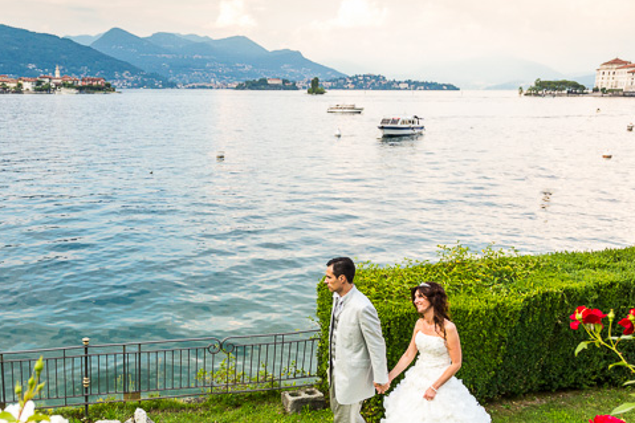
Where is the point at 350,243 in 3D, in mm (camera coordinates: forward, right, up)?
(30190, 1472, -1590)

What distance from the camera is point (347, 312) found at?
7638 millimetres

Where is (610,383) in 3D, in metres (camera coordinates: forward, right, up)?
(11.89, 5.18, -3.16)

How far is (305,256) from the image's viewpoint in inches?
1061

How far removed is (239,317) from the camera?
19.4 m

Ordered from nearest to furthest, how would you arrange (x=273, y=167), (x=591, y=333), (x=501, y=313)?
(x=591, y=333)
(x=501, y=313)
(x=273, y=167)

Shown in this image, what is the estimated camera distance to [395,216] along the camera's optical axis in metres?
37.2

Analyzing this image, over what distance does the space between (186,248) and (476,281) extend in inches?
715

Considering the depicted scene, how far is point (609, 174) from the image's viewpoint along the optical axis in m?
57.4

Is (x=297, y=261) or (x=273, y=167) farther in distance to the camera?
(x=273, y=167)

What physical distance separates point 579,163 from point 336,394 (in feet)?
204

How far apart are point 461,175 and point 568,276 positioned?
44.5 metres

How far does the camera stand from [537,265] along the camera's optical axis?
39.6 ft

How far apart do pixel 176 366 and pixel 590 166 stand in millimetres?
55623

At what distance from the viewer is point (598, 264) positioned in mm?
12414

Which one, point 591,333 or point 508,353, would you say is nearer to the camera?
point 591,333

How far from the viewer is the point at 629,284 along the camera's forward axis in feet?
37.1

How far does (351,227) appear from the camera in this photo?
33.7 m

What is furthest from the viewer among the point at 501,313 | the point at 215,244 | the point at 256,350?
the point at 215,244

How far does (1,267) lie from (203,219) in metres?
12.3

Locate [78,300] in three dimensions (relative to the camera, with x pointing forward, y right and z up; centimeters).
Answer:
(1983, -814, -301)

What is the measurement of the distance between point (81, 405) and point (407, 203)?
1272 inches

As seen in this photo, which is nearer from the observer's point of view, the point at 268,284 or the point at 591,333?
the point at 591,333
